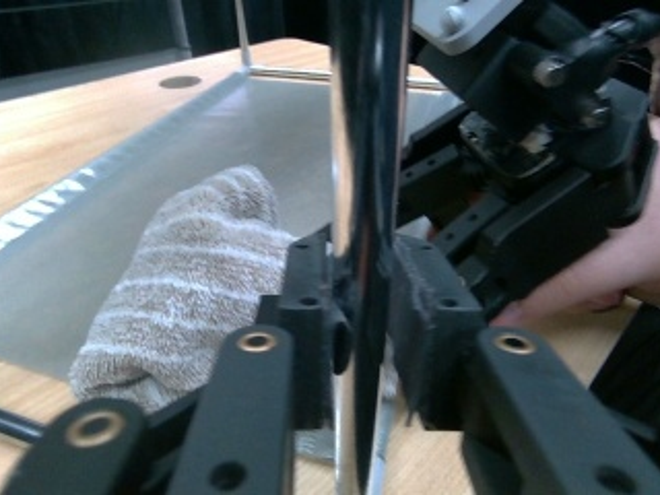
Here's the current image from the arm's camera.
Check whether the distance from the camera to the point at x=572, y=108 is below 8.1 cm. No.
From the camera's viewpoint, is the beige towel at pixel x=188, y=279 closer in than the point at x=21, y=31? Yes.
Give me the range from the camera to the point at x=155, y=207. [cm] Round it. In camera coordinates, the point at x=155, y=207 has a depth of 31 cm.
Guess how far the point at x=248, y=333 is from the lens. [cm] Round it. Relative to the camera, the point at x=248, y=333 sits at a depth of 7 cm.
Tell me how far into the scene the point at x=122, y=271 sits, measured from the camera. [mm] The point at x=122, y=271 is at a depth of 255 mm.
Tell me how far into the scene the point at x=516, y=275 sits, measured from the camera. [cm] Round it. The depth of the point at x=516, y=275 is 14 cm.
